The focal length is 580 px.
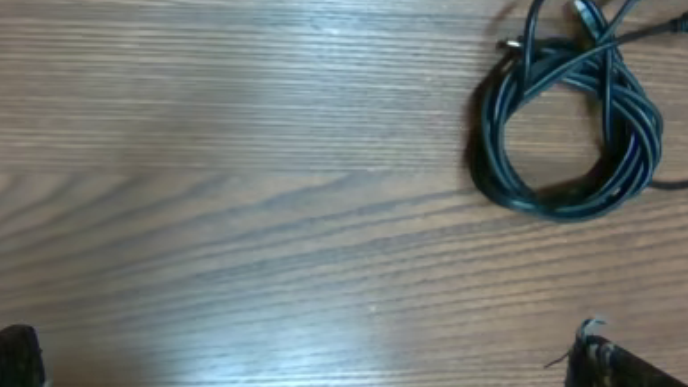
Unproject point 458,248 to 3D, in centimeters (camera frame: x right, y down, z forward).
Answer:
(6.8, 3.2, 35.4)

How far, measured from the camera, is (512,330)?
0.370 metres

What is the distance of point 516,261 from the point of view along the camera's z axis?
362mm

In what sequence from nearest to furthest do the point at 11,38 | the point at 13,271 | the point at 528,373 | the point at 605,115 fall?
the point at 11,38 → the point at 13,271 → the point at 605,115 → the point at 528,373

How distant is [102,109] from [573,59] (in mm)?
255

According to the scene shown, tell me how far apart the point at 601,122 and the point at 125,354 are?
12.28 inches

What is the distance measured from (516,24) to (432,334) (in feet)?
0.626

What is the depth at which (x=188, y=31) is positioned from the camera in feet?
0.998

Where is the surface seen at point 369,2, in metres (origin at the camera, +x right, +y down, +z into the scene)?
(0.014, -0.106, 0.318)

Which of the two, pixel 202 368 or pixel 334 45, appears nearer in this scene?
pixel 334 45

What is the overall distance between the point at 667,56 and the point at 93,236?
1.158 feet

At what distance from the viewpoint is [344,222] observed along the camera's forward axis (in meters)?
0.338

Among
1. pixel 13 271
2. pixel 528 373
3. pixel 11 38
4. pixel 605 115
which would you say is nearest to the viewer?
pixel 11 38

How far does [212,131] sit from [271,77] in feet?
0.144

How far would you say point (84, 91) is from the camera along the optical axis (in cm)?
30.1

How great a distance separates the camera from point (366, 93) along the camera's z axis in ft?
1.073

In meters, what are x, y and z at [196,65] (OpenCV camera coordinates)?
(-0.080, -0.070, 0.308)

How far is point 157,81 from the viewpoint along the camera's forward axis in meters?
0.306

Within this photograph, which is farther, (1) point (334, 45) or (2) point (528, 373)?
(2) point (528, 373)

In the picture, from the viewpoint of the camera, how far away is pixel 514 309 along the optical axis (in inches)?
14.47

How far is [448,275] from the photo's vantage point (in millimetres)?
356

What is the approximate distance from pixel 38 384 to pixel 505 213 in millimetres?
299

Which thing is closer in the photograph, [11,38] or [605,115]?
[11,38]
